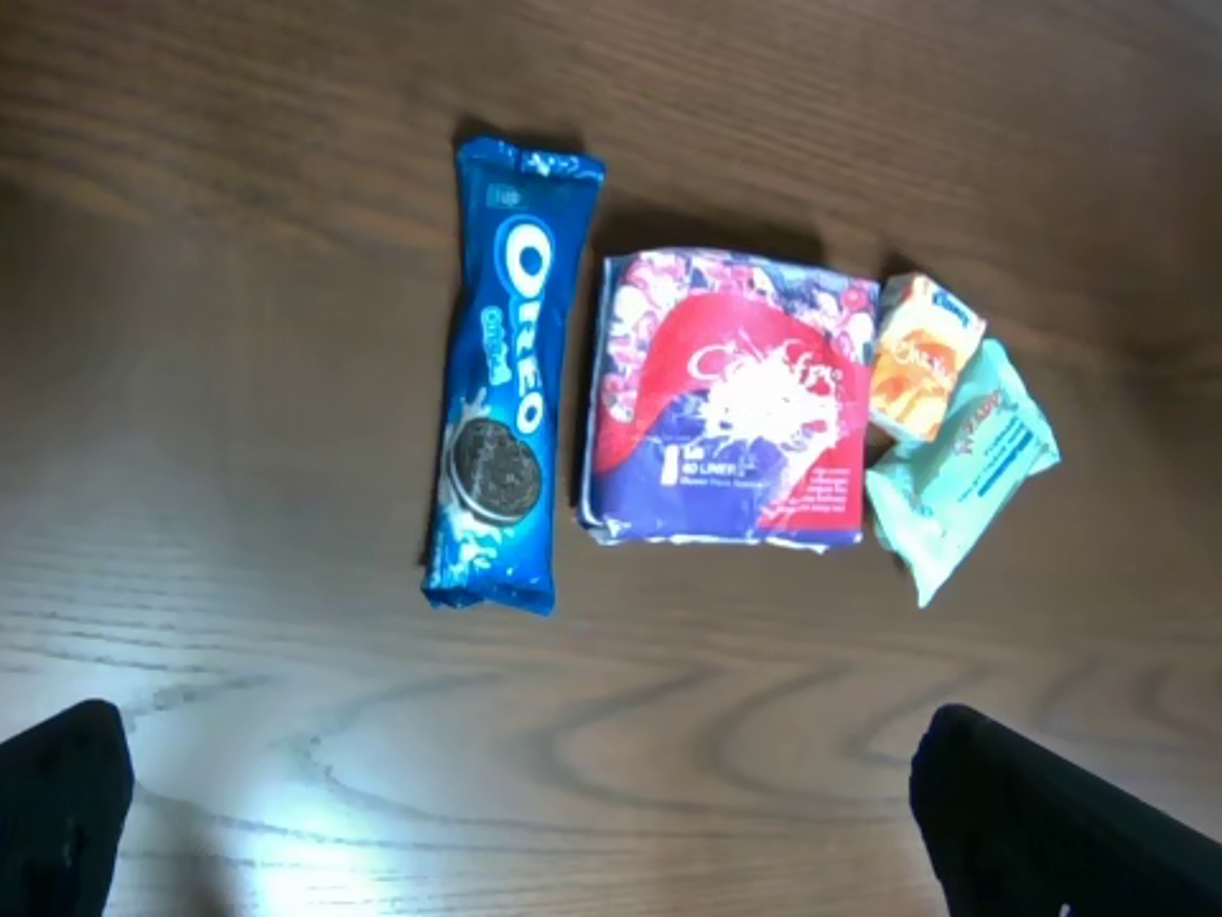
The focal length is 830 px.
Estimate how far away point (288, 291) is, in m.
0.340
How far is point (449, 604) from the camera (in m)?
0.358
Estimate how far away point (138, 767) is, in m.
0.340
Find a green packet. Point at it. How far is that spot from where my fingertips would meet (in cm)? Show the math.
Where the fingertips would meet: at (508, 753), depth ≈ 9.5 cm
Green packet: at (943, 482), depth ≈ 41.6 cm
Forward = object depth - fingertip depth = 41.6 - 9.5 = 32.1 cm
Right of the fingertips ≈ 21.6 cm
Down from the fingertips ≈ -2.2 cm
Distance = √(forward² + right² + down²) = √(32.1² + 21.6² + (-2.2)²) = 38.8 cm
